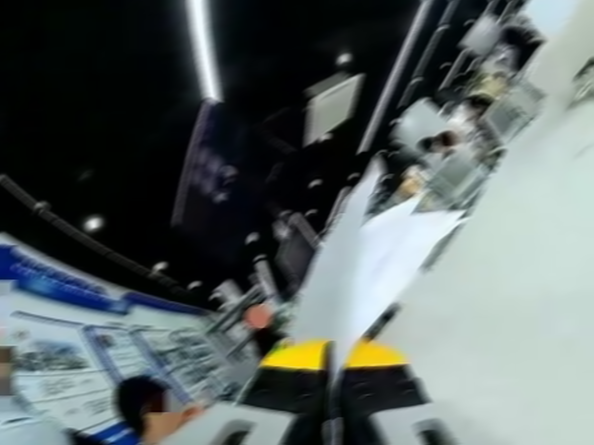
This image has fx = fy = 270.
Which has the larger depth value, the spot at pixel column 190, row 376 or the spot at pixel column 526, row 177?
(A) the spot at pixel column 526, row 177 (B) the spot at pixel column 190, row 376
B
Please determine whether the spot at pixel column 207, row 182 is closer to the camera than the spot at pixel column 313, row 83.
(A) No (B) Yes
B
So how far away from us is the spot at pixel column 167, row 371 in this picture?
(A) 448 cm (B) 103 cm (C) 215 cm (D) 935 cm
C
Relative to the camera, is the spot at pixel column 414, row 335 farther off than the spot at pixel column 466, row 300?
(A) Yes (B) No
A
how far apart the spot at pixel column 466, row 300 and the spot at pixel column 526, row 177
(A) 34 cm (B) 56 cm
A
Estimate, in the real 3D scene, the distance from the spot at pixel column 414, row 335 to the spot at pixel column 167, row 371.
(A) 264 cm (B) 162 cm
A
